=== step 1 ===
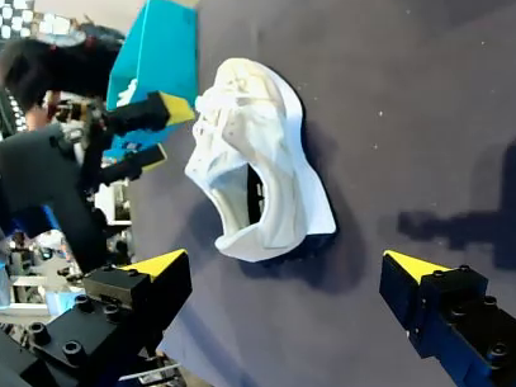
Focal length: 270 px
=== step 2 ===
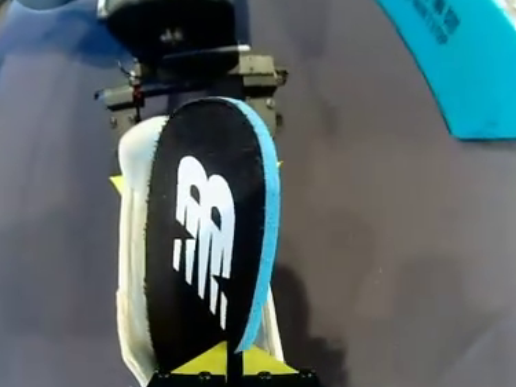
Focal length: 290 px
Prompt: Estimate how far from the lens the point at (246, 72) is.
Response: Estimated at 17.3 cm.

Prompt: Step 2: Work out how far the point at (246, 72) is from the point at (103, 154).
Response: 15.8 cm

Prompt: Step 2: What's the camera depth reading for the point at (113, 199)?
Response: 23.1 cm.

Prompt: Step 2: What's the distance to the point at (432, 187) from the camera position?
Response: Depth: 23.5 cm.

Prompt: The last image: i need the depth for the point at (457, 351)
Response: Around 19.3 cm.

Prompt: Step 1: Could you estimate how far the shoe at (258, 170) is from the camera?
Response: 25.5 cm, roughly.

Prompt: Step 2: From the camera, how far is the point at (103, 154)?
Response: I'd say 24.3 cm.

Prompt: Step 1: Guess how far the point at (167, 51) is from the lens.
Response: Approximately 48.9 cm.

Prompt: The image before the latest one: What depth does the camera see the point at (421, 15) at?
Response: It's 19.1 cm away.

